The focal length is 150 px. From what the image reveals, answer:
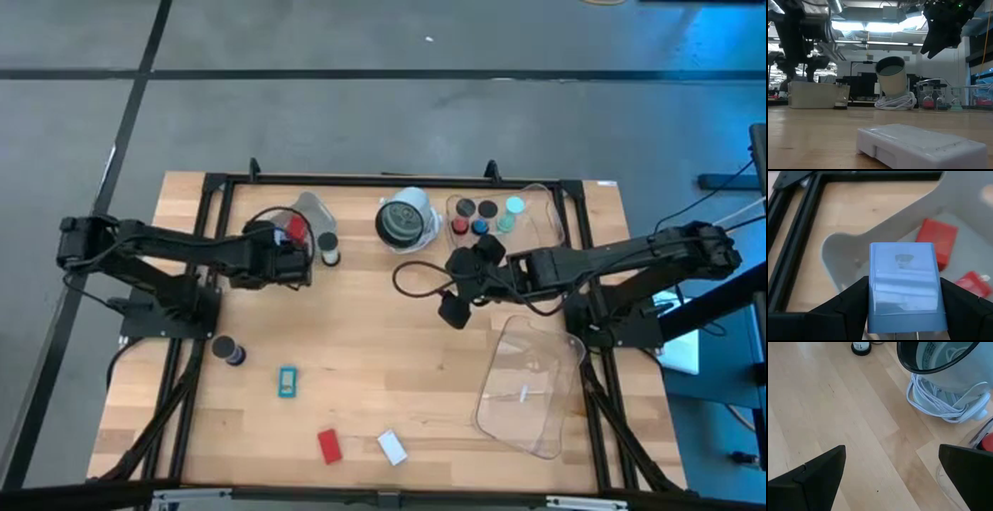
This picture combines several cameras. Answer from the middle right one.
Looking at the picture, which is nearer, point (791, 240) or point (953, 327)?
point (953, 327)

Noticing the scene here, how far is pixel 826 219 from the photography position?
0.253m

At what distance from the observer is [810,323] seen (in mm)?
39

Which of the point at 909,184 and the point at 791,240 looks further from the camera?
the point at 909,184

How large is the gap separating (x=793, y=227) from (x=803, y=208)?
3.9 cm

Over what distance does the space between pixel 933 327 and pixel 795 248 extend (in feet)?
0.668

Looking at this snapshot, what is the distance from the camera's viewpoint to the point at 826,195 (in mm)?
277

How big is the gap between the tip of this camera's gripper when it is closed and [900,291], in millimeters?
23

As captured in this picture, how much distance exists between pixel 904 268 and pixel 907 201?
7.69 inches

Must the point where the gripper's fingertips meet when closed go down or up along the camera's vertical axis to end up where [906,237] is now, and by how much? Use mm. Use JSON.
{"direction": "up", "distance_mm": 47}

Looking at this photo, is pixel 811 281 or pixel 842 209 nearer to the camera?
pixel 811 281

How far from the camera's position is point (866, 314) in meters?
0.093

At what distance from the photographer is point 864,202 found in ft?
0.861

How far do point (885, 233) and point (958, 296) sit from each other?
0.131 metres

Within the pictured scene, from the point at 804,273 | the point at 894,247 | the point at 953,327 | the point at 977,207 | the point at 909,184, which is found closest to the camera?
the point at 953,327

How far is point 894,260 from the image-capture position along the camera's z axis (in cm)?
9.4

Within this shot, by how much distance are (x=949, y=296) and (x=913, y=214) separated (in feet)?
0.454

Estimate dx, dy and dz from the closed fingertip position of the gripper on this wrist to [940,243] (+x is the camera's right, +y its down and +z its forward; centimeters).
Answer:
(5.7, -3.5, 7.4)

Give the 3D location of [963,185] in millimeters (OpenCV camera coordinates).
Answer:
(103, -87, 182)

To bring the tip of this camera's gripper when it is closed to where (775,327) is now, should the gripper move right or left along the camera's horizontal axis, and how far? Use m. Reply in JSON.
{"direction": "left", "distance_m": 0.041}

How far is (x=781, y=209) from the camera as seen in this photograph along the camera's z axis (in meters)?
0.253

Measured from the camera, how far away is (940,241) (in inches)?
7.24

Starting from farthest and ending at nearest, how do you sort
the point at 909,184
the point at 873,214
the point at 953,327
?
1. the point at 909,184
2. the point at 873,214
3. the point at 953,327

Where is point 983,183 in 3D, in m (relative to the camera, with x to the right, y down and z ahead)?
(0.116, -0.080, 0.163)

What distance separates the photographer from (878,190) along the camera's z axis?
0.272 m

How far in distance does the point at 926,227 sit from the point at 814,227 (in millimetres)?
174

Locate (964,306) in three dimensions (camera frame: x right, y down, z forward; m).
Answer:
(0.039, 0.024, 0.068)
